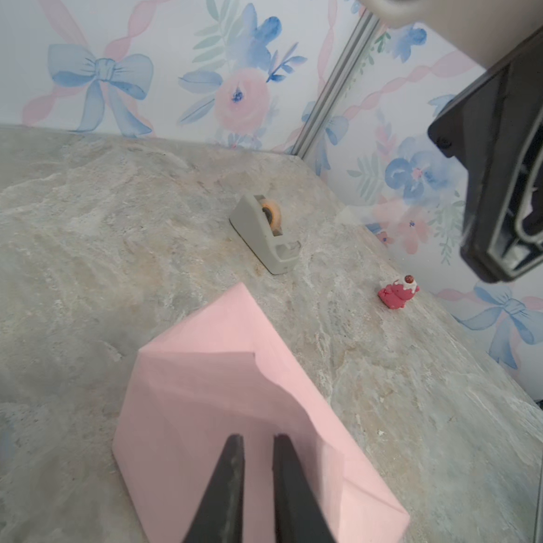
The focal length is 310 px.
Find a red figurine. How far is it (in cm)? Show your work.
Pixel: (400, 291)
Endpoints: (384, 302), (415, 283)
Size in pixels = √((415 - 384)² + (302 - 283)²) = 36 px
Actual size ≈ 5.7 cm
Distance from the camera = focal length × actual size / size in pixels = 310 × 5.7 / 36 = 49.1 cm
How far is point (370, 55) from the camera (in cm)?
70.3
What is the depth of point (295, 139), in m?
0.830
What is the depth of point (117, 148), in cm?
47.4
